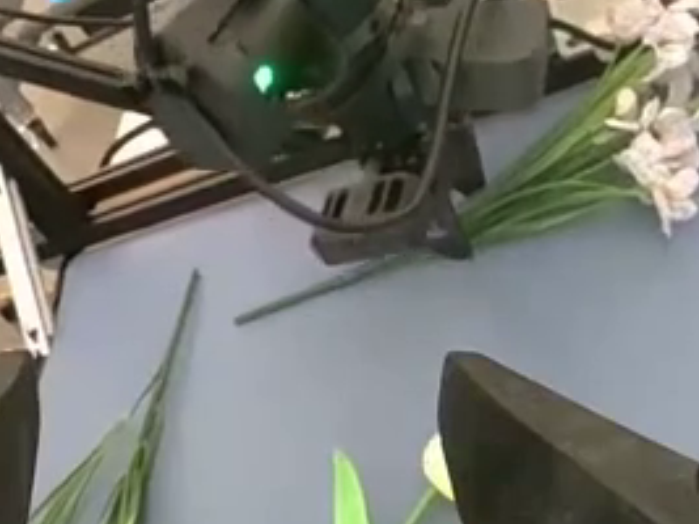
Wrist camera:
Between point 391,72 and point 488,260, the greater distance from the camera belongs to point 488,260.
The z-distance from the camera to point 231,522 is 45.2 centimetres.
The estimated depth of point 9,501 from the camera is 8.5 centimetres.
